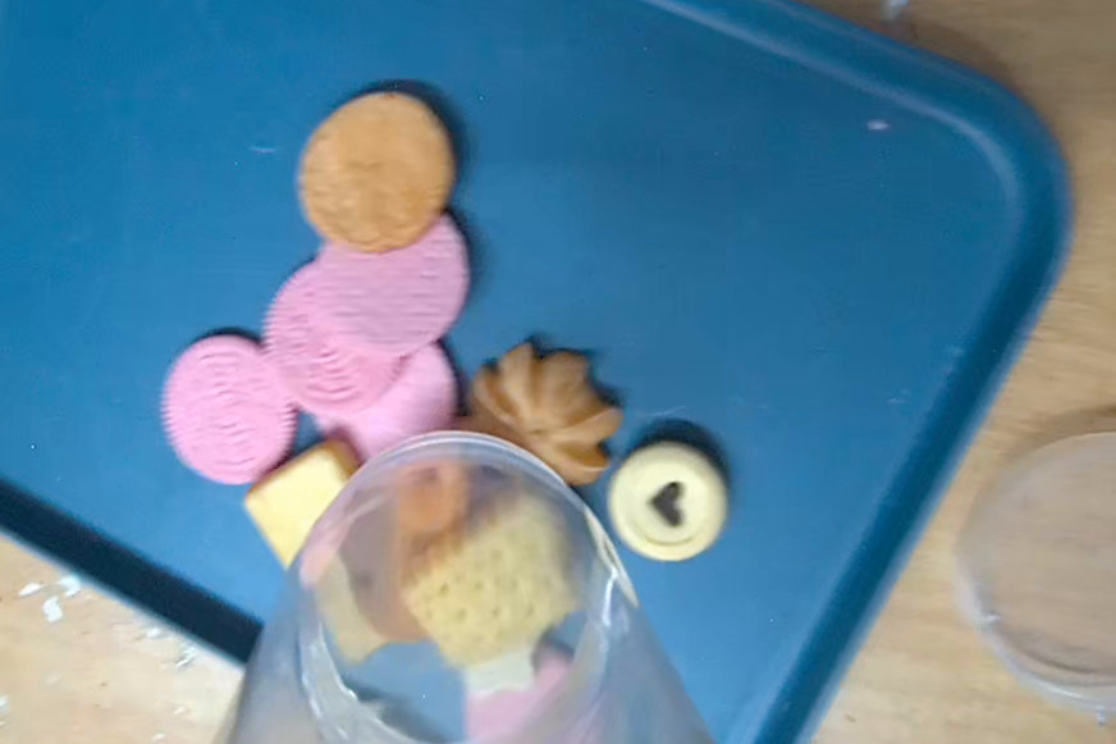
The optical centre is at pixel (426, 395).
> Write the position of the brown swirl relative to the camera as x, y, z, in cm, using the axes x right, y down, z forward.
(2.5, 0.5, 23.4)
